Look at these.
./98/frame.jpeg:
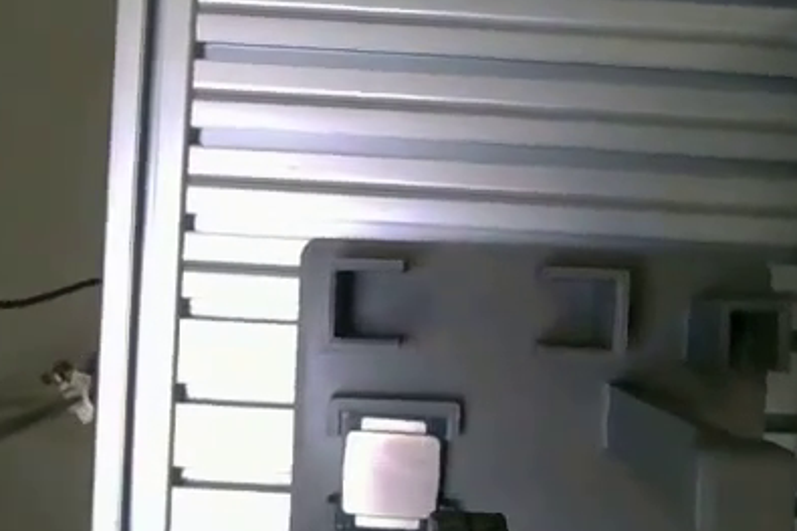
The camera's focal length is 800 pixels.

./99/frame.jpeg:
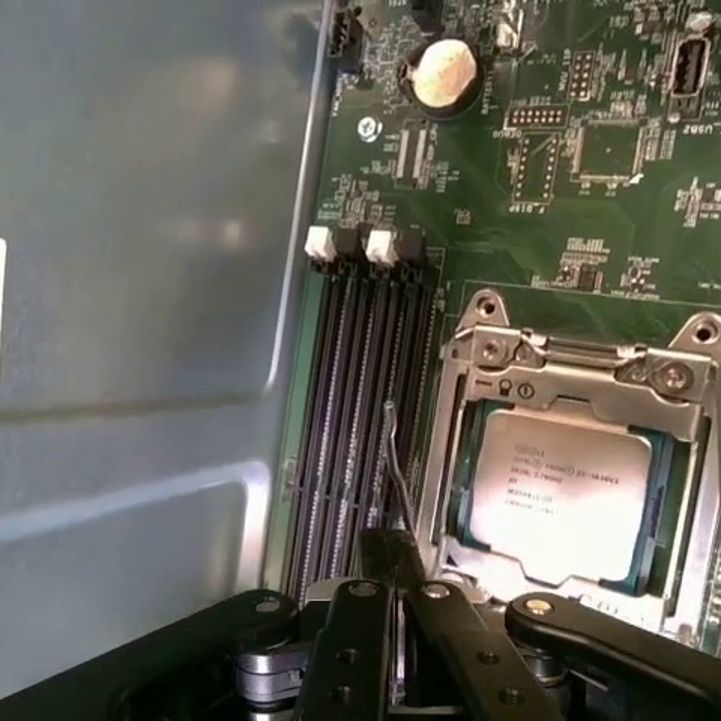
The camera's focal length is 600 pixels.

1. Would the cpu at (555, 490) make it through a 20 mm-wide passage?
no
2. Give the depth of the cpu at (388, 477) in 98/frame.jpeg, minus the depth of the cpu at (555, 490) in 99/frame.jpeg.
196 mm
